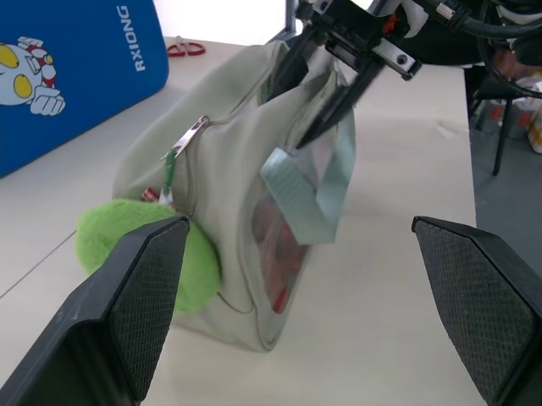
Q1. Would you say the keychain at (102, 228) is behind the surface at (253, 289), depth-wise, from the camera's view? Write 1 for yes and 0 for no.
A1. 0

Q2. What is the distance between the camera and the surface at (257, 150) (centimeters)?
A2. 17.6cm

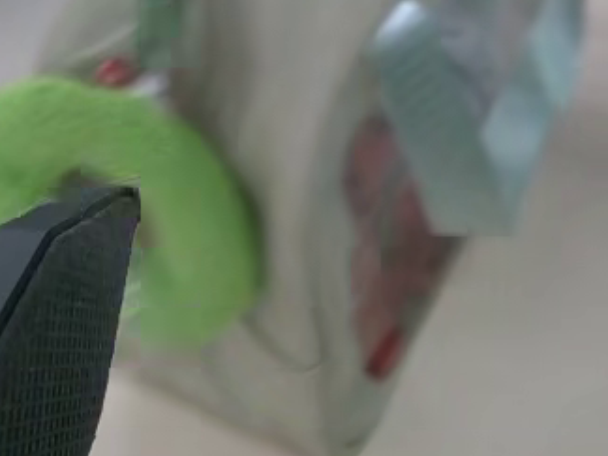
Q3. Would you say the surface at (57, 357) is behind the surface at (286, 156), depth-wise, from the camera's view? Write 1 for yes and 0 for no.
A3. 0

Q4. What is the distance between the camera and the keychain at (23, 128) (centimeters)?
A4. 16.5cm

